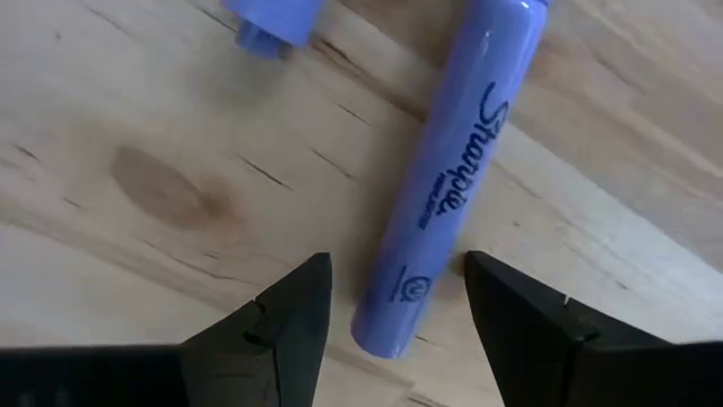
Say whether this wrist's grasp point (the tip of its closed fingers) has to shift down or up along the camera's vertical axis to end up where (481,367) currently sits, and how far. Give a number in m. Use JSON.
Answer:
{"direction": "down", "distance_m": 0.040}

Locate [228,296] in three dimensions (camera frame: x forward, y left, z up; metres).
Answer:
(0.117, 0.045, -0.030)

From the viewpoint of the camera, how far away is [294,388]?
71 millimetres

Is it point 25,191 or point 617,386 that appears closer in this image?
point 617,386

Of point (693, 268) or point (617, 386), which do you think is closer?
point (617, 386)

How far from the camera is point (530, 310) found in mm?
71

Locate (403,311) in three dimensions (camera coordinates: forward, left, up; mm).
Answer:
(100, -10, -29)

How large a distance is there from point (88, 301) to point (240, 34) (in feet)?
0.33

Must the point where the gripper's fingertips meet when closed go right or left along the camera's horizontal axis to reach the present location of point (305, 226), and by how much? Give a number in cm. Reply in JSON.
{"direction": "left", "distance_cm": 2.9}

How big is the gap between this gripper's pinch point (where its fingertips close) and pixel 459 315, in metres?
0.03

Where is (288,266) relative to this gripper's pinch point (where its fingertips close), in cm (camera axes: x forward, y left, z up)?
(0.3, 3.5, -0.1)

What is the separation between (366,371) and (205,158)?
0.294 feet

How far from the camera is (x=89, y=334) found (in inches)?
4.78

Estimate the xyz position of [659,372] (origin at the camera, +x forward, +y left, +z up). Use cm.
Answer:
(4.4, -3.5, -2.0)

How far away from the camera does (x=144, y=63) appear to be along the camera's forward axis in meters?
0.09

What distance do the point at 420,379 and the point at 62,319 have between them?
12.3cm

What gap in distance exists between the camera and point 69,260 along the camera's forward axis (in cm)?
11.0

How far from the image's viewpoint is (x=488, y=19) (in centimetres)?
7.7

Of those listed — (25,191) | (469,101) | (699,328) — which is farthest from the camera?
(699,328)

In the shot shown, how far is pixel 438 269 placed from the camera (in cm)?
9.8

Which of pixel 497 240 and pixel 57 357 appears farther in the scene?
pixel 497 240

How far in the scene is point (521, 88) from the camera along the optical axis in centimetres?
9.3

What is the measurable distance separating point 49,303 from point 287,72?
0.11m

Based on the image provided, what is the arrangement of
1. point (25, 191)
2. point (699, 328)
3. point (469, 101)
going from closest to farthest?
1. point (469, 101)
2. point (25, 191)
3. point (699, 328)

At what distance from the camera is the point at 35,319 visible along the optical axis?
119 millimetres

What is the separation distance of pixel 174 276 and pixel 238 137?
0.166 feet

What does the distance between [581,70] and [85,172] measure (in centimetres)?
13.5
